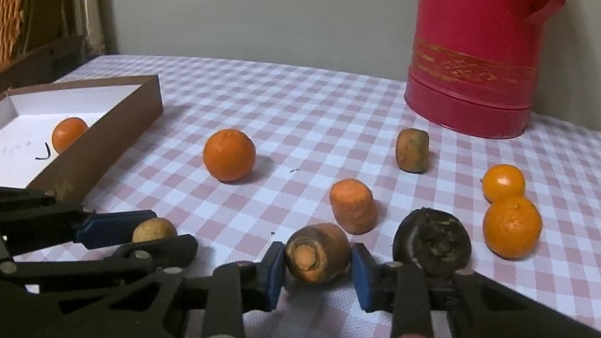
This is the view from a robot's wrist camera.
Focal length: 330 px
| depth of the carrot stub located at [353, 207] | 0.183 m. |
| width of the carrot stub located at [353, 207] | 0.025 m. |
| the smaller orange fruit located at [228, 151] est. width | 0.038 m. |
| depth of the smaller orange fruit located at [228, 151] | 0.220 m. |
